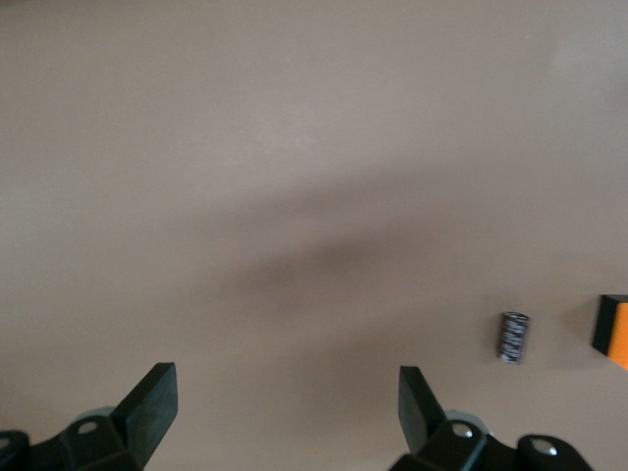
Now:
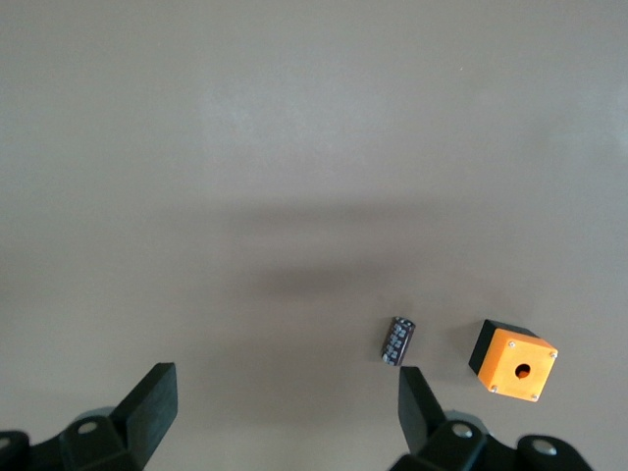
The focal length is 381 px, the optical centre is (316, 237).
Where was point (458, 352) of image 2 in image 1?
[579, 336]
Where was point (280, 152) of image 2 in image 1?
[352, 169]
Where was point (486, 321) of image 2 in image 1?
[603, 297]
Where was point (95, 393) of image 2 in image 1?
[211, 455]
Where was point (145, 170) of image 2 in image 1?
[218, 219]
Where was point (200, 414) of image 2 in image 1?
[320, 454]
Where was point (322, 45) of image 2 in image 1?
[375, 47]
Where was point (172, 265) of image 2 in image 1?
[263, 310]
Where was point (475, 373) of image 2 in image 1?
[603, 354]
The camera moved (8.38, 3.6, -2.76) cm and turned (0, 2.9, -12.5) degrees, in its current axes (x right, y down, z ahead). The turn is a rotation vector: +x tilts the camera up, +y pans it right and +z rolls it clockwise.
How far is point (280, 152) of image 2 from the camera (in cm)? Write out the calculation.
In image 1: (352, 169)
Lens distortion: small
With the camera's turn undone = (352, 169) rotated by (0, -2.9, 12.5) degrees = (347, 177)
Shift in x = 347 - 280 = 67 px
Pixels from centre = 347 - 316 = 31 px
Depth = (focal length * move right - pixels from centre * move ahead) / shift = (381 * 8.38 - 31 * (-2.76)) / 67 = (3192.78 - (-85.56)) / 67 = 3278.34 / 67 = 48.9 cm
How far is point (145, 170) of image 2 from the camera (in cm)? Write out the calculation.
In image 1: (218, 219)
Lens distortion: small
With the camera's turn undone = (218, 219) rotated by (0, -2.9, 12.5) degrees = (204, 196)
Shift in x = 204 - 145 = 59 px
Pixels from centre = 204 - 316 = -112 px
Depth = (focal length * move right - pixels from centre * move ahead) / shift = (381 * 8.38 - (-112) * (-2.76)) / 59 = (3192.78 - 309.12) / 59 = 2883.66 / 59 = 48.9 cm
